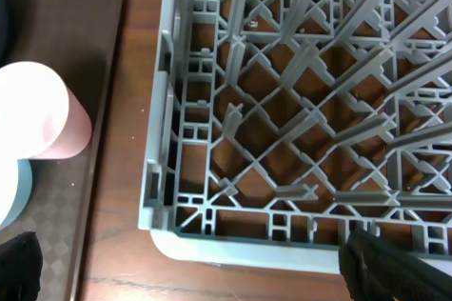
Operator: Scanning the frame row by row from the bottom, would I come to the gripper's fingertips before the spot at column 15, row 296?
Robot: No.
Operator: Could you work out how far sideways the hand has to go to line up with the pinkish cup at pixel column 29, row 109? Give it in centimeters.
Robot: Taken left-right from the claw, the pinkish cup at pixel column 29, row 109 is located 14.0 centimeters to the left.
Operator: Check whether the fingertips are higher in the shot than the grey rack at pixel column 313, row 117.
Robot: No.
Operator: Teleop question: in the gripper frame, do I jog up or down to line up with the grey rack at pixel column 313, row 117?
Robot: In the end effector's frame, the vertical direction toward the grey rack at pixel column 313, row 117 is down.
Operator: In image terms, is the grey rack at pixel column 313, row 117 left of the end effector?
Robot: no
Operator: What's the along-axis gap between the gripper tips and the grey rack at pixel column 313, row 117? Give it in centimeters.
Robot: The forward offset of the grey rack at pixel column 313, row 117 from the gripper's fingertips along the tool axis is 19.1 centimeters.
